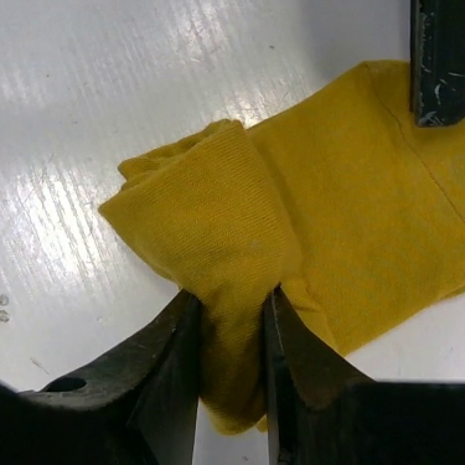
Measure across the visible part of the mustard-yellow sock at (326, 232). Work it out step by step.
Physical size ~ 7.9 cm
Edge pixels: (266, 120), (381, 332)
Size in pixels = sqrt((381 - 266)**2 + (332 - 120)**2) = 241 px
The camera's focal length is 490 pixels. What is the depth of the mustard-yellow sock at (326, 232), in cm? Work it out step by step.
Depth = focal length * physical size / size in pixels = 490 * 7.9 / 241 = 16.1 cm
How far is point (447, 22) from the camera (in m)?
0.122
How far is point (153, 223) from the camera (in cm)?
13.5
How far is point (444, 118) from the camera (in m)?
0.142
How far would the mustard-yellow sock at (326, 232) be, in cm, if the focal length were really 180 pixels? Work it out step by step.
Depth = focal length * physical size / size in pixels = 180 * 7.9 / 241 = 5.9 cm
